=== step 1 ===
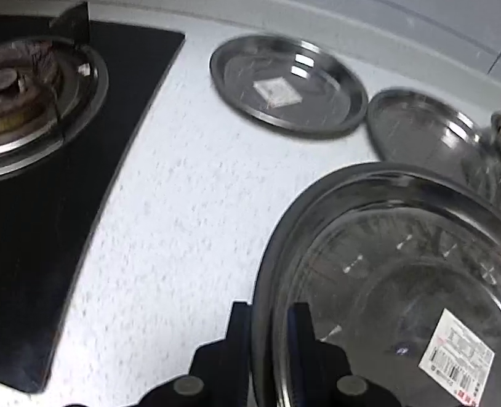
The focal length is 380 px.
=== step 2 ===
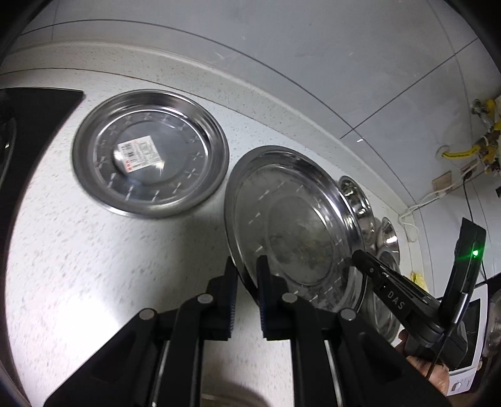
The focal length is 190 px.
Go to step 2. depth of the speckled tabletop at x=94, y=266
about 11.2 cm
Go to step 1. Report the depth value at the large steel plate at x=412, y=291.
about 16.2 cm
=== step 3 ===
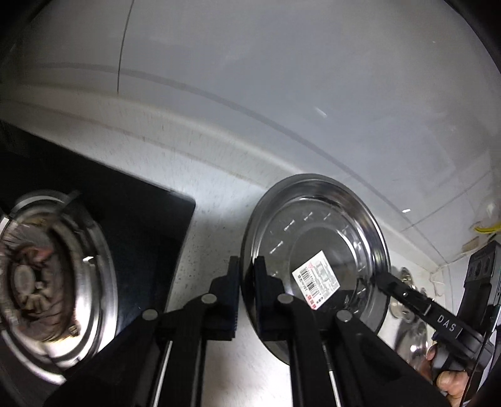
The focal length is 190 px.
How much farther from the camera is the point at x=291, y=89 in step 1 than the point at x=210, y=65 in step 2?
18.7 cm
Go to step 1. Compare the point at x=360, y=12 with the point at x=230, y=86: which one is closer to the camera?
the point at x=230, y=86
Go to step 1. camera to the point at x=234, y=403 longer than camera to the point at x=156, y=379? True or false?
false
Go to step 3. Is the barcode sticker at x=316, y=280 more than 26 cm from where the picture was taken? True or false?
false
